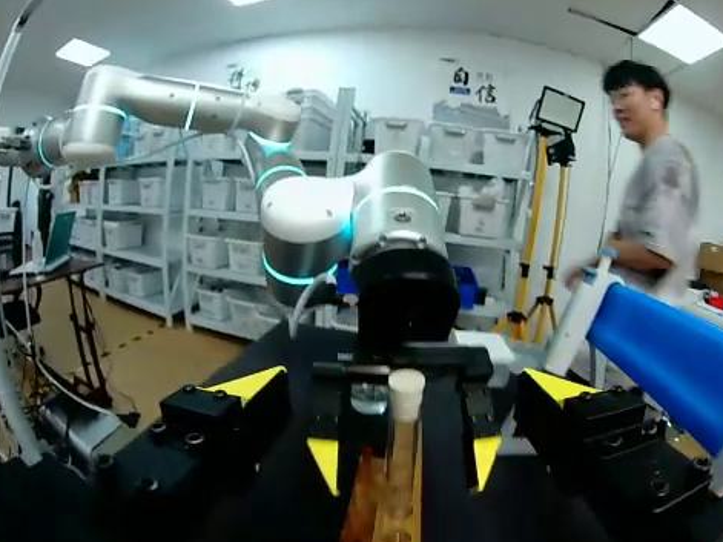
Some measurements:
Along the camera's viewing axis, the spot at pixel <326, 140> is 2.11 meters out.
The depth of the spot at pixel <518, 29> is 1.76 meters.
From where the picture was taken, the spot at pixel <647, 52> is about 1.31 meters away.
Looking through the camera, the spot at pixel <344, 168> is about 1.90 meters away.
